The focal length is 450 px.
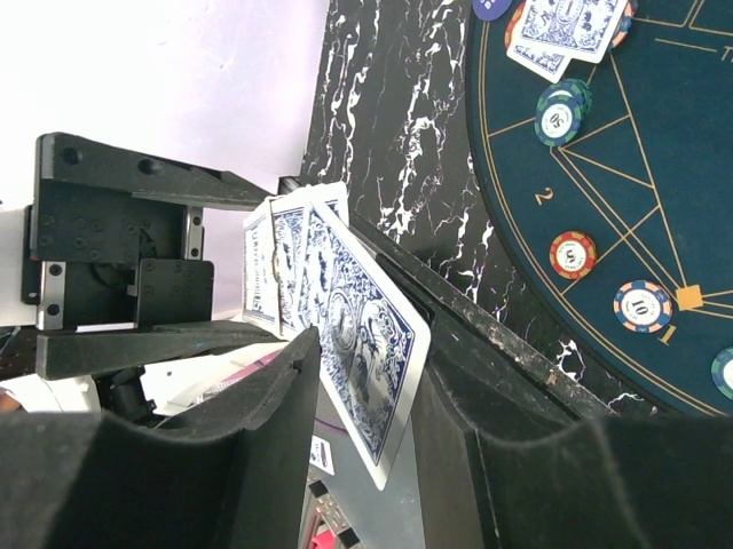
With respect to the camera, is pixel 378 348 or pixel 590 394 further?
pixel 590 394

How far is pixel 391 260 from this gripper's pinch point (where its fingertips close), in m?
0.454

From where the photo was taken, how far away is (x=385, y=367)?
0.418ft

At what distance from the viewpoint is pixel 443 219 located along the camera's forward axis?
513 millimetres

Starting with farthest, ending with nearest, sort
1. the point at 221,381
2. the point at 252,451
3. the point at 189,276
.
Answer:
the point at 221,381, the point at 189,276, the point at 252,451

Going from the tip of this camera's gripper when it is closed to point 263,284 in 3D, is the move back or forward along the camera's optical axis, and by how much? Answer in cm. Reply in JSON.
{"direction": "forward", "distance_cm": 8.3}

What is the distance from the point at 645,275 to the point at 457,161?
22.0 cm

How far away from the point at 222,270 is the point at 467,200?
0.534 meters

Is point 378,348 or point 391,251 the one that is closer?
point 378,348

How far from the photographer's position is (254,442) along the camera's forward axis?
6.6 centimetres

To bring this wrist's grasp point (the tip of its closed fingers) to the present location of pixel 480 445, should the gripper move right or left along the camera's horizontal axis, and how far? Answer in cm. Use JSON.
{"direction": "right", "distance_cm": 1.6}

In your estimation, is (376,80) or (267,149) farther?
(267,149)

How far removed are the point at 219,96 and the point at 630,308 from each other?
1.987 feet

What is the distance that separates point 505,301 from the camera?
0.461m

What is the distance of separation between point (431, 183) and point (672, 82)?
25.2 cm

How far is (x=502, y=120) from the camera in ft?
1.398

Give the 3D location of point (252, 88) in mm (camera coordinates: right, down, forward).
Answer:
(-175, -292, 684)

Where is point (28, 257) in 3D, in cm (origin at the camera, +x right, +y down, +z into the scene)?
(-16.5, -1.0, 21.6)

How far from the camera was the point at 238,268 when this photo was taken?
865mm

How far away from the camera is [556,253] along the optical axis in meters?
0.392

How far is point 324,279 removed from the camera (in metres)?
0.160

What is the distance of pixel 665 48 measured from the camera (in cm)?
31.3

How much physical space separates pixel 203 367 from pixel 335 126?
0.382 meters

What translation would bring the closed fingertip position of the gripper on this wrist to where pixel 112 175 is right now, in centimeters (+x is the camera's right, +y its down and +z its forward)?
(-12.3, -7.0, 6.8)

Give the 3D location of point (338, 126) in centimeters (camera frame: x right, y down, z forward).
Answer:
(-4.1, -22.1, 64.8)

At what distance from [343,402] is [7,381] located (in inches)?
13.31

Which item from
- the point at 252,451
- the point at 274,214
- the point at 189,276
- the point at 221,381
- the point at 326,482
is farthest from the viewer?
the point at 326,482
